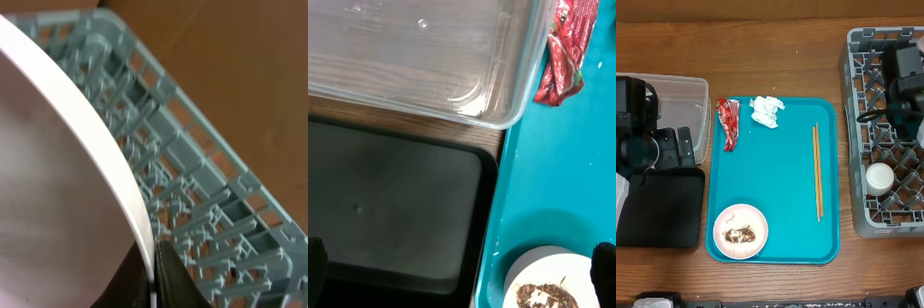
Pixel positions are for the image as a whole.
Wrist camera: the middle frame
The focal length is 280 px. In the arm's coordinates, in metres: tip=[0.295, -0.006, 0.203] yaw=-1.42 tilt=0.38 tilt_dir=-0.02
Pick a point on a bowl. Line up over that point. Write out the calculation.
Bowl: pixel (529, 269)
Going straight down, the gripper lands at: (445, 170)
Error right in the image ≈ 0.086 m
Error up in the image ≈ -0.100 m
Image right, in the arm's axes = (cos(yaw), sin(yaw)) = (cos(-1.42), sin(-1.42)) = (0.150, -0.989)
Image up, in the arm's axes = (-sin(yaw), cos(yaw)) = (0.989, 0.150)
Move = error right × image right + error up × image up = 0.086 × (0.150, -0.989) + (-0.100) × (0.989, 0.150) = (-0.086, -0.100) m
New position = tip + move = (0.295, -0.006) + (-0.086, -0.100) = (0.209, -0.106) m
Length of the move = √((-0.086)² + (-0.100)²) = 0.132 m
Already lined up (within 0.02 m)? 0.132 ≥ 0.02, so no
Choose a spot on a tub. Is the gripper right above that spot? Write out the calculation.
Tub: pixel (375, 59)
Going straight down, the gripper lands at: (445, 170)
Error right in the image ≈ -0.074 m
Error up in the image ≈ 0.116 m
Image right, in the arm's axes = (cos(yaw), sin(yaw)) = (cos(-1.42), sin(-1.42)) = (0.150, -0.989)
Image up, in the arm's axes = (-sin(yaw), cos(yaw)) = (0.989, 0.150)
Move = error right × image right + error up × image up = -0.074 × (0.150, -0.989) + 0.116 × (0.989, 0.150) = (0.104, 0.091) m
New position = tip + move = (0.295, -0.006) + (0.104, 0.091) = (0.399, 0.085) m
Length of the move = √(0.104² + 0.091²) = 0.138 m
Lined up (within 0.02 m)? 0.138 ≥ 0.02, so no
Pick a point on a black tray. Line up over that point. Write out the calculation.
Black tray: pixel (357, 197)
Going straight down, the gripper lands at: (445, 170)
Error right in the image ≈ -0.098 m
Error up in the image ≈ -0.031 m
Image right, in the arm's axes = (cos(yaw), sin(yaw)) = (cos(-1.42), sin(-1.42)) = (0.150, -0.989)
Image up, in the arm's axes = (-sin(yaw), cos(yaw)) = (0.989, 0.150)
Move = error right × image right + error up × image up = -0.098 × (0.150, -0.989) + (-0.031) × (0.989, 0.150) = (-0.045, 0.092) m
New position = tip + move = (0.295, -0.006) + (-0.045, 0.092) = (0.250, 0.086) m
Length of the move = √((-0.045)² + 0.092²) = 0.102 m
Already lined up (within 0.02 m)? 0.102 ≥ 0.02, so no
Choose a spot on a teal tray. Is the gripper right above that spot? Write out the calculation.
Teal tray: pixel (614, 154)
Going straight down, the gripper lands at: (445, 170)
Error right in the image ≈ 0.189 m
Error up in the image ≈ 0.019 m
Image right, in the arm's axes = (cos(yaw), sin(yaw)) = (cos(-1.42), sin(-1.42)) = (0.150, -0.989)
Image up, in the arm's axes = (-sin(yaw), cos(yaw)) = (0.989, 0.150)
Move = error right × image right + error up × image up = 0.189 × (0.150, -0.989) + 0.019 × (0.989, 0.150) = (0.047, -0.184) m
New position = tip + move = (0.295, -0.006) + (0.047, -0.184) = (0.342, -0.190) m
Length of the move = √(0.047² + (-0.184)²) = 0.190 m
Lined up (within 0.02 m)? 0.190 ≥ 0.02, so no
